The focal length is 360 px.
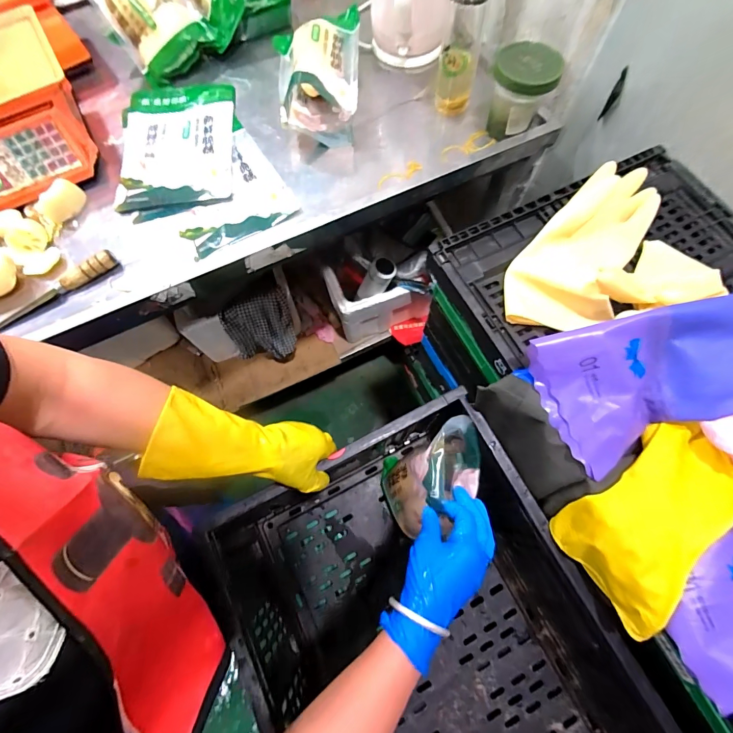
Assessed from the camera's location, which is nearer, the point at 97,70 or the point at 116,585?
the point at 116,585

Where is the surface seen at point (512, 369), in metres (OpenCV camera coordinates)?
(0.172, 0.004, 0.428)

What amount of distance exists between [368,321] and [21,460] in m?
0.872

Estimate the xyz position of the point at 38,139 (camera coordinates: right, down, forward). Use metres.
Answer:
(-0.517, -0.358, 0.573)

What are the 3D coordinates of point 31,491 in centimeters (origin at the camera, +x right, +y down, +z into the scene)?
(-18.4, 6.9, 20.0)

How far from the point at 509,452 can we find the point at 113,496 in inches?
16.47

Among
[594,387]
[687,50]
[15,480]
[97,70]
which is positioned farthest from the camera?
[97,70]

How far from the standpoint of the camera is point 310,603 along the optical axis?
61.0 centimetres

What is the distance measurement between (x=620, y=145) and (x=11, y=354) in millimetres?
816

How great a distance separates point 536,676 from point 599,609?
0.792 ft

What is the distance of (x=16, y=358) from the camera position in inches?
10.73

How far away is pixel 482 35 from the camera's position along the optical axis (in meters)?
0.698

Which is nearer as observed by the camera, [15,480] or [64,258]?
[15,480]

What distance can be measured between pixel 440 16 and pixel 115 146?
627 millimetres

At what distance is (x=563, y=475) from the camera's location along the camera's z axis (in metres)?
0.403

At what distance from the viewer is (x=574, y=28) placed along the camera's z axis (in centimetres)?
57.2

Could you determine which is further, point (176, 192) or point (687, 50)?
point (176, 192)

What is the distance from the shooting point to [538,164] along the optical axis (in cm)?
75.4

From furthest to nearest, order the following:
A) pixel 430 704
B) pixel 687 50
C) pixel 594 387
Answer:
pixel 430 704 > pixel 687 50 > pixel 594 387

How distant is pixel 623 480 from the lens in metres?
0.372

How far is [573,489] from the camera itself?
0.400 metres

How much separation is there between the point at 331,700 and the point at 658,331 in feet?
1.511

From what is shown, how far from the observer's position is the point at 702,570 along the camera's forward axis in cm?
33.5
